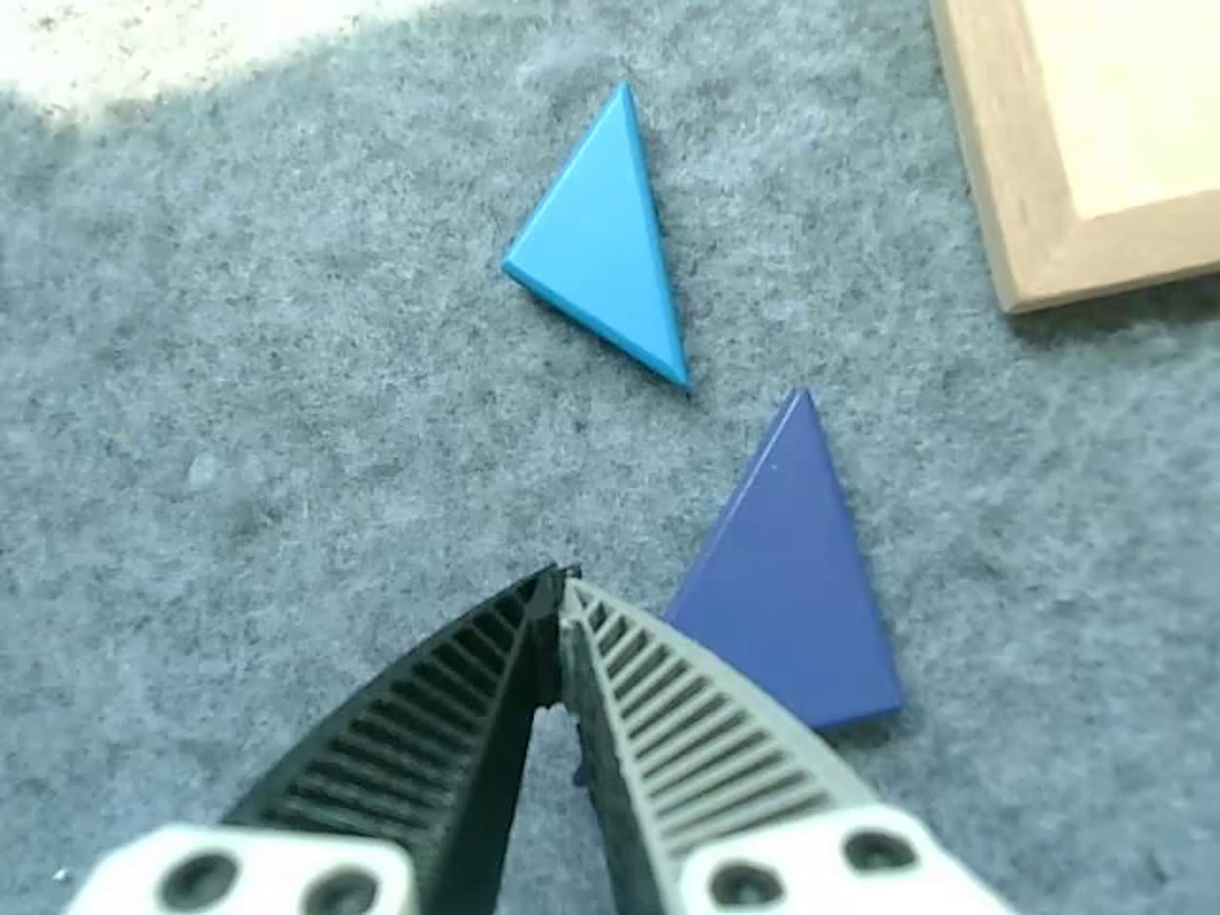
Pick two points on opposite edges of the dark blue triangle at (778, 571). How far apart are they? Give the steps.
Physical size ≈ 2.7 cm
Edges: (670, 606), (859, 546)
Size in the image = sqrt((859 - 670)^2 + (606 - 546)^2) = 198 px
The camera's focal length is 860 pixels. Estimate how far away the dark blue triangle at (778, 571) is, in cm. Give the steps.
Depth = focal length * physical size / size in the image = 860 * 2.7 / 198 = 11.7 cm
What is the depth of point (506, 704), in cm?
10.0
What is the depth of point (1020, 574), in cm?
12.2
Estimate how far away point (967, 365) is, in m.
0.13
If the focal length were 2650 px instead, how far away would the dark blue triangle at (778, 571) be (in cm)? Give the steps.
Depth = focal length * physical size / size in the image = 2650 * 2.7 / 198 = 36.1 cm
